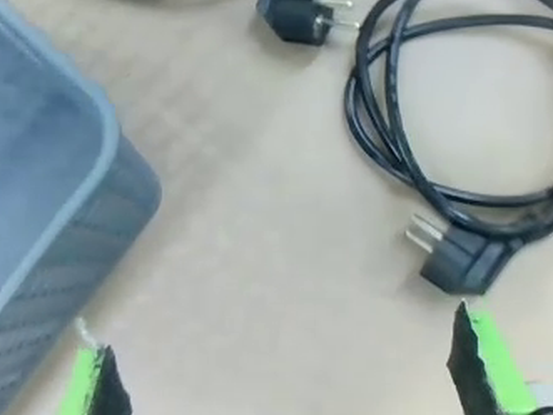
Operator: Would pixel (538, 360) be farther from the viewpoint than pixel (111, 149)?
Robot: Yes.
Operator: Give me the depth of pixel (361, 315). Answer in a sentence.
Robot: Measured from the camera, pixel (361, 315) is 31.0 centimeters away.
Operator: For this image, determine the depth of pixel (375, 134). Answer in a sentence.
Robot: Seen from the camera, pixel (375, 134) lies at a depth of 32.1 centimeters.
Operator: Compute the depth of pixel (223, 245) in camera coordinates. Answer in a sentence.
Robot: From the lens, pixel (223, 245) is about 31.6 centimeters away.
